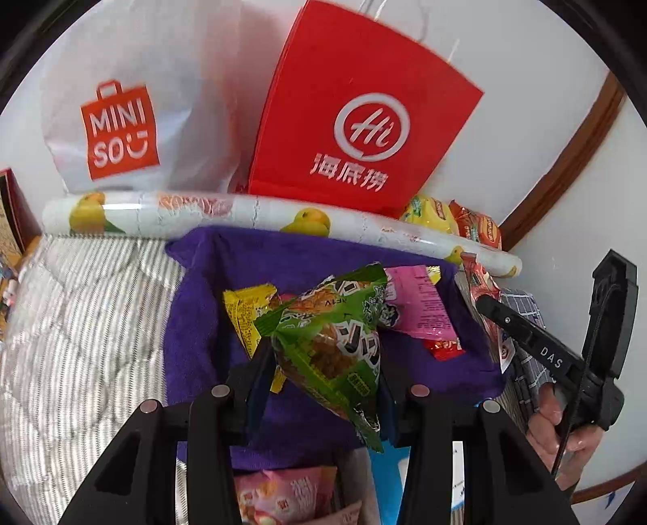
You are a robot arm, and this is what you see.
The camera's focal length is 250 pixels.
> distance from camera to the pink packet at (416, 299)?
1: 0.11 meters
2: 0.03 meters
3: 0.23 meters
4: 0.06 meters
3
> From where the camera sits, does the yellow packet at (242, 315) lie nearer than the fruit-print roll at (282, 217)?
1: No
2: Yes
2
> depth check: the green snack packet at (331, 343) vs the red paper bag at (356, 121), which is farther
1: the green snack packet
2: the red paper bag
2
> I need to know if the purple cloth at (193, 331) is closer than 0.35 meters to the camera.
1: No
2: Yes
2
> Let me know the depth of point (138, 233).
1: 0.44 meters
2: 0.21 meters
2
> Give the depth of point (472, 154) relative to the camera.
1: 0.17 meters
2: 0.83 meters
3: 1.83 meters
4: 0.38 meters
4
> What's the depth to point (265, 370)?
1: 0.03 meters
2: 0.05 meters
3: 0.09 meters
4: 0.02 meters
3
